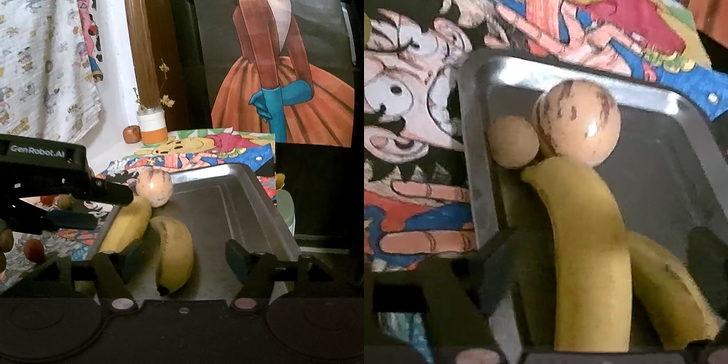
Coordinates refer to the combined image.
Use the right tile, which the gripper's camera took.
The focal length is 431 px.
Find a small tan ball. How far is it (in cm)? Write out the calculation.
Position in the image: (513, 141)
Edges: (510, 115), (517, 168)
Apparent size = √((517 - 510)² + (168 - 115)²) = 53 px
Actual size ≈ 2.9 cm
Depth = focal length × actual size / apparent size = 431 × 2.9 / 53 = 23.6 cm
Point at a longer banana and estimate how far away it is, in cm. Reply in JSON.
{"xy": [588, 251], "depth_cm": 17.6}
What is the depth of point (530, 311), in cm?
18.0
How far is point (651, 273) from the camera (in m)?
0.204
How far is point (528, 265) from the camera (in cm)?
19.7
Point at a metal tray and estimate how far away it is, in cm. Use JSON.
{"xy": [691, 171], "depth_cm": 31.7}
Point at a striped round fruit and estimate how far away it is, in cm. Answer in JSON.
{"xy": [575, 123], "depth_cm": 22.3}
